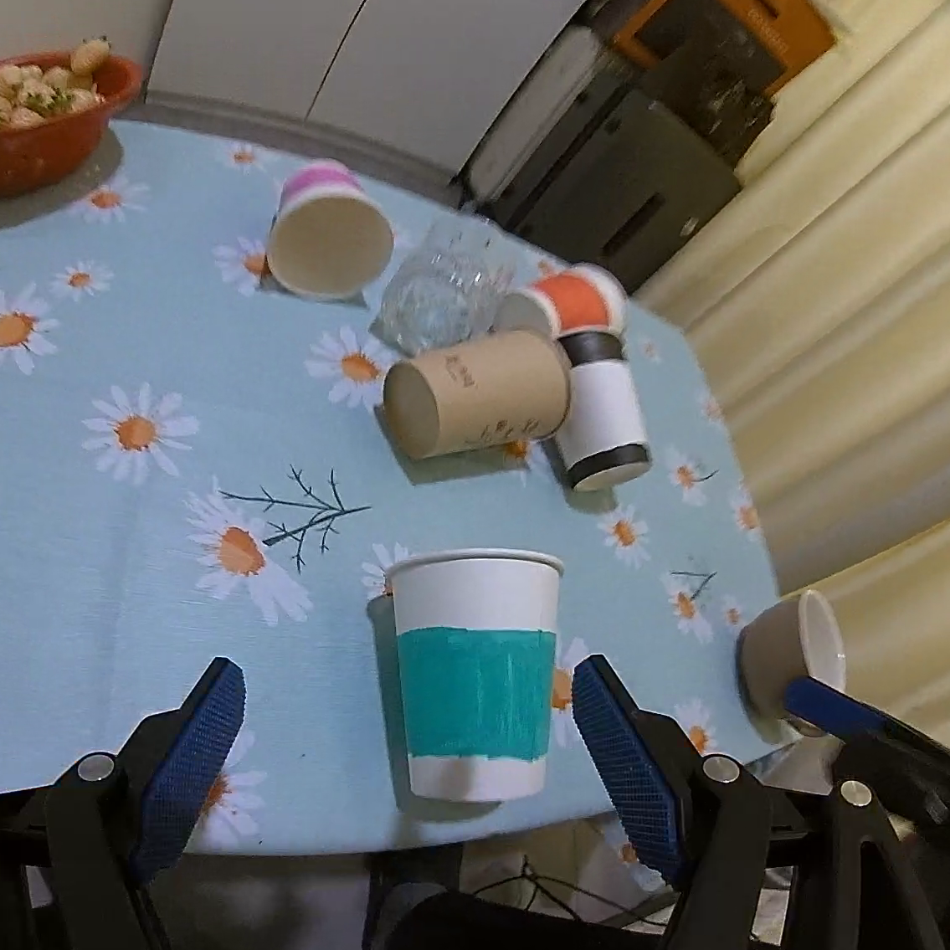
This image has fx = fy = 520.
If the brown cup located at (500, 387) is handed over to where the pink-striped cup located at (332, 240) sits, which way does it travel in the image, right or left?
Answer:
Left
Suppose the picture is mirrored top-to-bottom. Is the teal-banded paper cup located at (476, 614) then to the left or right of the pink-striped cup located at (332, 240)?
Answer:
Right
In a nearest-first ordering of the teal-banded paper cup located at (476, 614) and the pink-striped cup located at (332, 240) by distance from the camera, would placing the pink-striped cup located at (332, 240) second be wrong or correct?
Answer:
Correct
